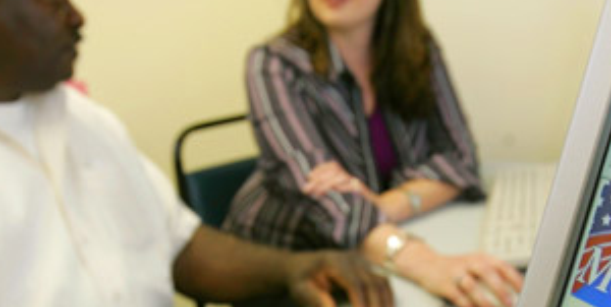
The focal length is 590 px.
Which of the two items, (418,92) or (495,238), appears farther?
(418,92)

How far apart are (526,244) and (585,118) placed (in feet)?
2.20

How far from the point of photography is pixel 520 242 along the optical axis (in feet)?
3.04

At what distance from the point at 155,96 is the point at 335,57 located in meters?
0.91

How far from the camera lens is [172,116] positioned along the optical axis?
2.04 meters

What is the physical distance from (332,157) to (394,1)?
42 cm

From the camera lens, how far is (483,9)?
5.22 feet

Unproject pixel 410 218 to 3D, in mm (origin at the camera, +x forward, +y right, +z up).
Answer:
(1208, 218, -135)

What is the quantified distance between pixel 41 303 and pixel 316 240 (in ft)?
1.72

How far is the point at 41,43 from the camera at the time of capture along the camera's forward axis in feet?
3.01

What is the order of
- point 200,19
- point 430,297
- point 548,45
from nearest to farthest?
point 430,297 < point 548,45 < point 200,19

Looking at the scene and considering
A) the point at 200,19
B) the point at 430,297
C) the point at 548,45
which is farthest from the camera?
the point at 200,19

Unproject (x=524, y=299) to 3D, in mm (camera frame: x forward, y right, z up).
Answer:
(310, 118, -79)

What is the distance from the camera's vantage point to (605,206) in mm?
288

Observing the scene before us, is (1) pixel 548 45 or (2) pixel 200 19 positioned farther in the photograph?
(2) pixel 200 19

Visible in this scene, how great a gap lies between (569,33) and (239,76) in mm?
989

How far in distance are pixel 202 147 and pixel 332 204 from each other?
107 centimetres

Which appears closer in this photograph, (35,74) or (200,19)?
(35,74)

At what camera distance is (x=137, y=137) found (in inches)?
82.9

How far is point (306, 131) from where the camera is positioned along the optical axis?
1209 millimetres

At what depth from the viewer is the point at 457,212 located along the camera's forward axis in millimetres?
1244

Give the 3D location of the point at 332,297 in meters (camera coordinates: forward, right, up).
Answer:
(0.84, 0.04, -0.21)

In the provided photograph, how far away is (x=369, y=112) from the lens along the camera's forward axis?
54.7 inches
